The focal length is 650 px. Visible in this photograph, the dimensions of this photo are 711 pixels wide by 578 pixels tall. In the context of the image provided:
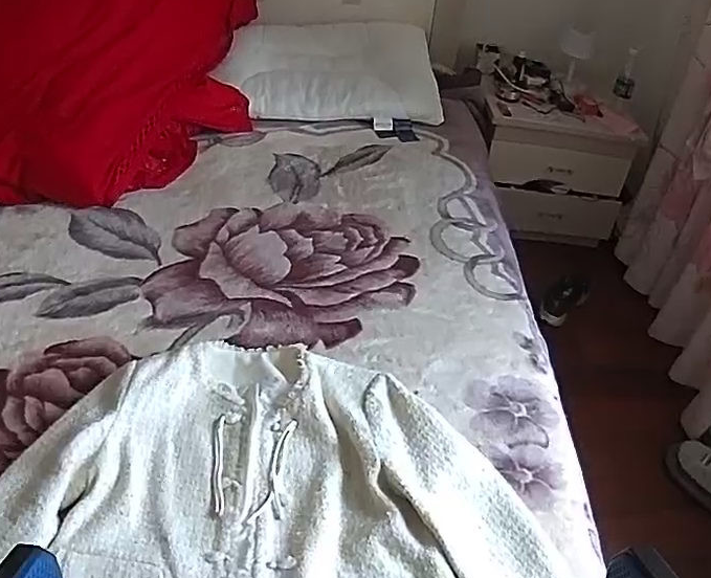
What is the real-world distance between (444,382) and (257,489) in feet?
1.18

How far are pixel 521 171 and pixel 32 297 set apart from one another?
1.35 meters

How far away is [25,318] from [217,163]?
0.56 m

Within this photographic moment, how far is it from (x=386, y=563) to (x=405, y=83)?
122.1 centimetres

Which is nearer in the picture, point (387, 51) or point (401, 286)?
point (401, 286)

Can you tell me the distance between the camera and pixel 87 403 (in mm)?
856

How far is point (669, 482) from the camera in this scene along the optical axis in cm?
137.9

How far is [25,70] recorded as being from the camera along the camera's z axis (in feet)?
3.97

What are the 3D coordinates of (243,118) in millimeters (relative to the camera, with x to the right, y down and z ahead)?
(-262, -408, 1476)

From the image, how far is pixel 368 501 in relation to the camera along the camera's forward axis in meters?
0.81

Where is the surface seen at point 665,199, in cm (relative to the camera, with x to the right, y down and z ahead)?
(89.9, -27.8, 170.7)

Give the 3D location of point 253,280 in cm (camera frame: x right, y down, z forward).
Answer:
(-18.3, -1.7, 115.5)

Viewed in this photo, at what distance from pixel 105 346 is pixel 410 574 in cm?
61.4

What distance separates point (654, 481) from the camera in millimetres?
1380

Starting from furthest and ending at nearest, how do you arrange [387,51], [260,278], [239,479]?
[387,51]
[260,278]
[239,479]

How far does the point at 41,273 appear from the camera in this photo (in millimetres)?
1104

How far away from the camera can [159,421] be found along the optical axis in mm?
864

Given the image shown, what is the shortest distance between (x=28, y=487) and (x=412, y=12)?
5.086ft

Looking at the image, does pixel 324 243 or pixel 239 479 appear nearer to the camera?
pixel 239 479

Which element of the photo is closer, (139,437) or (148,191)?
(139,437)

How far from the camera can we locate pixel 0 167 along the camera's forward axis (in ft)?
3.88

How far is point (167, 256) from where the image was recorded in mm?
1177

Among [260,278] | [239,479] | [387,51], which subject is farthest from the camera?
[387,51]
